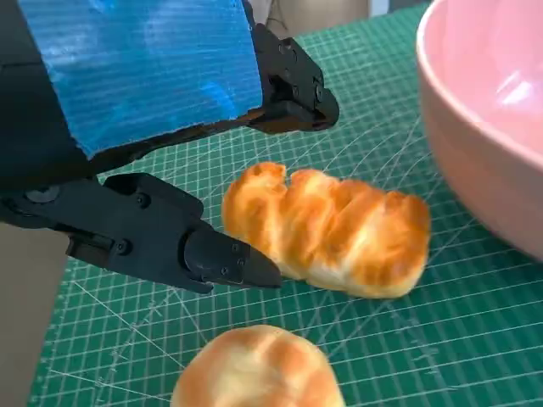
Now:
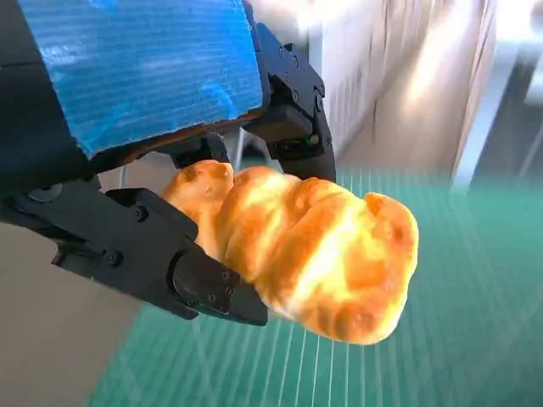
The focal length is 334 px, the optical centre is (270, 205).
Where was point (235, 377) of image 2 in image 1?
hidden
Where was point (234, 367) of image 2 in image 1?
hidden
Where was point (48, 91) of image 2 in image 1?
on the gripper
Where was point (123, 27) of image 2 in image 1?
on the gripper
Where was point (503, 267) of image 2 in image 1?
[412, 70]
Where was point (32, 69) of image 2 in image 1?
on the gripper
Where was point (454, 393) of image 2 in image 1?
[381, 179]
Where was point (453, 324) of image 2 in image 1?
[374, 129]
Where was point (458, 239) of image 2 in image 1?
[369, 60]
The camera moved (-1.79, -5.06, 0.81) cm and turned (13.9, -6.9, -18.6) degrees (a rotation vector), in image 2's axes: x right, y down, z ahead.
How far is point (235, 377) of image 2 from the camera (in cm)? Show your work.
Same point in image 1: hidden, so can't triangulate
Estimated depth ~ 21.2 cm
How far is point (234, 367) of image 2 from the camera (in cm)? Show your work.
Same point in image 1: hidden, so can't triangulate
Estimated depth ~ 21.7 cm
